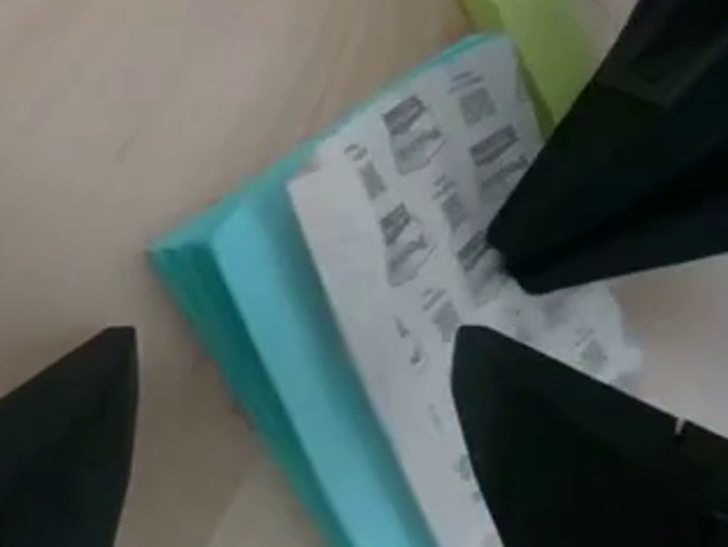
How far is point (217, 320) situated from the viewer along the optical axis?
11.9cm

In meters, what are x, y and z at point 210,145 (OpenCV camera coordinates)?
(-0.026, -0.021, 0.123)

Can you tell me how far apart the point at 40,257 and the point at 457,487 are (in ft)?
0.287

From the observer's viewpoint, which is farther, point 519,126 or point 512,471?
point 519,126

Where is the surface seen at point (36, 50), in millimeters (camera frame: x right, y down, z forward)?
(-50, -34, 106)

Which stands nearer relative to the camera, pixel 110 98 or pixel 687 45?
pixel 110 98

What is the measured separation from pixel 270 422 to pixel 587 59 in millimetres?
103

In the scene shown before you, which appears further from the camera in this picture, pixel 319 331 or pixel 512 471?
pixel 319 331

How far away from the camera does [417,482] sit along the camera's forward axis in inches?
5.58

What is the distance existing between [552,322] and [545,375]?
75 mm

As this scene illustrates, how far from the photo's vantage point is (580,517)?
83 millimetres

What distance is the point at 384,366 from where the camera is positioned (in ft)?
0.447

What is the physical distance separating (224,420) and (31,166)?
51 millimetres

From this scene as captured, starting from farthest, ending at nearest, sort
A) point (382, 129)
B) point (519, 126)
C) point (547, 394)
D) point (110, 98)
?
point (519, 126), point (382, 129), point (110, 98), point (547, 394)

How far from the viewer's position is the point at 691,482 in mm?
70

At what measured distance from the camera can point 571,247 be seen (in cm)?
15.2

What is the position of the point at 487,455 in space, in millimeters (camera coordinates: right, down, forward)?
(15, 23, 102)

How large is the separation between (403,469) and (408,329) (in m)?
0.025

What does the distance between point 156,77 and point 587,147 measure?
79 millimetres

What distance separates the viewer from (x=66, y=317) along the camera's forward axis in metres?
0.109

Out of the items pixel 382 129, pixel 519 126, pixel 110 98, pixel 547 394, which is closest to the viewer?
pixel 547 394

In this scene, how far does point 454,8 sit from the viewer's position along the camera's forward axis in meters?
0.154

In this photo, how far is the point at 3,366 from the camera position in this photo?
0.103 metres
